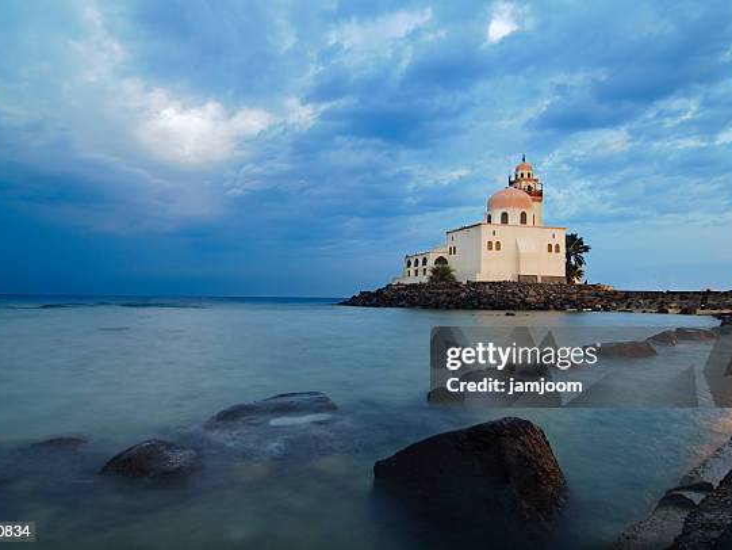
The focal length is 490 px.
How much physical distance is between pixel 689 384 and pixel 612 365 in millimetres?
2158

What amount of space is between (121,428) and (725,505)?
272 inches

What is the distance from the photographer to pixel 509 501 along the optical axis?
4009 mm

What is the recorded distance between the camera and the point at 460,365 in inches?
500

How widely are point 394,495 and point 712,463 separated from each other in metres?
3.34

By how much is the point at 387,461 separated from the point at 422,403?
377cm

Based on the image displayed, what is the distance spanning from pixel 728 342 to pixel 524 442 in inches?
694

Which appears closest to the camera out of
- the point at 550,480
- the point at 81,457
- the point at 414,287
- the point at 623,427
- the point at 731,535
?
the point at 731,535

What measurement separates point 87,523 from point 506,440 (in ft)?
11.7

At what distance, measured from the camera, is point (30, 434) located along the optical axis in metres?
6.54

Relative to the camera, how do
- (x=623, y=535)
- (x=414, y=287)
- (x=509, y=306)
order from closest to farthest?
1. (x=623, y=535)
2. (x=509, y=306)
3. (x=414, y=287)

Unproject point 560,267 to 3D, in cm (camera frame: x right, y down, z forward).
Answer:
(2473, -93, 6325)

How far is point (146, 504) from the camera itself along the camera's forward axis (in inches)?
171

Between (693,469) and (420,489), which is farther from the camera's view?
(693,469)

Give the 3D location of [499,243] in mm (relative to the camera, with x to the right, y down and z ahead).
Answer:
(16186, -3829, 60068)

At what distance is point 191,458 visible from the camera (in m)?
5.35

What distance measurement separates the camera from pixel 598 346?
14084 mm

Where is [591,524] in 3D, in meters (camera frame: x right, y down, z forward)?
(1.88, 2.08, 4.15)

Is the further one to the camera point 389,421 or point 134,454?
point 389,421

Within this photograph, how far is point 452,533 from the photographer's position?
3.88 m

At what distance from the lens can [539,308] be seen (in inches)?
1960

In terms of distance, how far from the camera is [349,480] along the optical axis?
5.07 m

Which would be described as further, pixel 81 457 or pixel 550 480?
pixel 81 457
